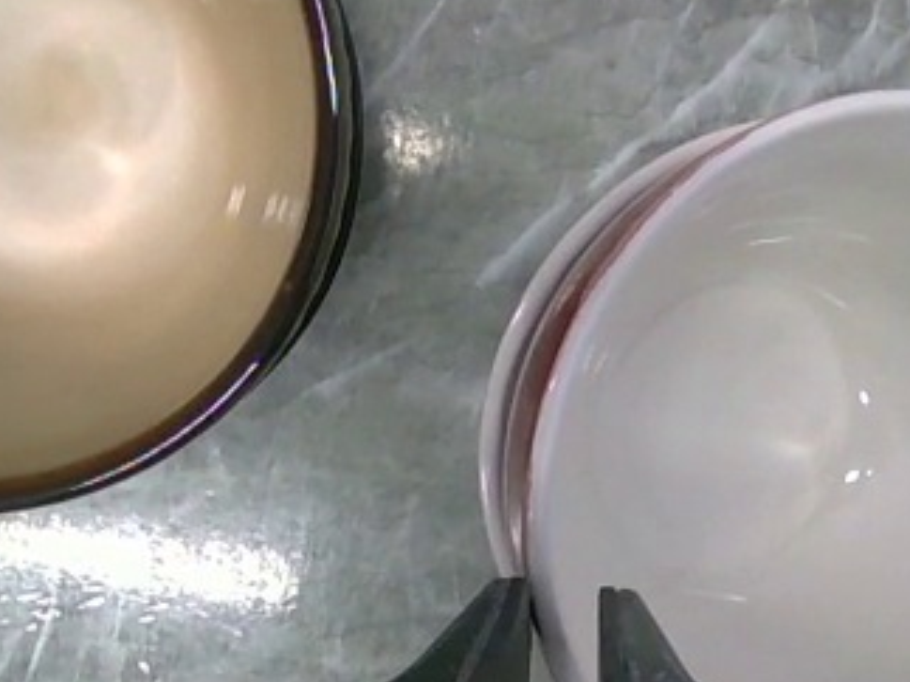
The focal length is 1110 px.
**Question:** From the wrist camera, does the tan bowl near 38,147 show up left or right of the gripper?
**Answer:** left

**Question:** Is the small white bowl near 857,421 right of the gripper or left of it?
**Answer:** right

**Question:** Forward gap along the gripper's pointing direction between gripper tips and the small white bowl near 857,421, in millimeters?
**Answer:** 71 mm

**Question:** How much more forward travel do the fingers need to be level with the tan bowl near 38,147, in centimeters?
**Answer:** 8.1 cm

